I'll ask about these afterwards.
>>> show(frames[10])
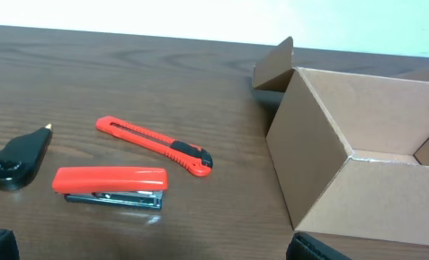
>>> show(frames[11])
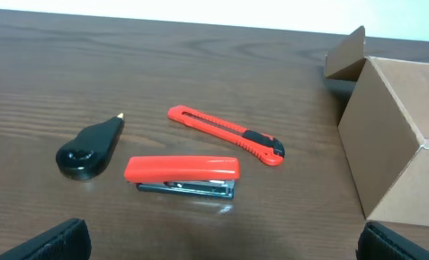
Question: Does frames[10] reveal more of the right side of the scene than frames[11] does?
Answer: yes

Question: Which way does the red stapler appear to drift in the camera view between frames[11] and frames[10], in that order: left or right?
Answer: left

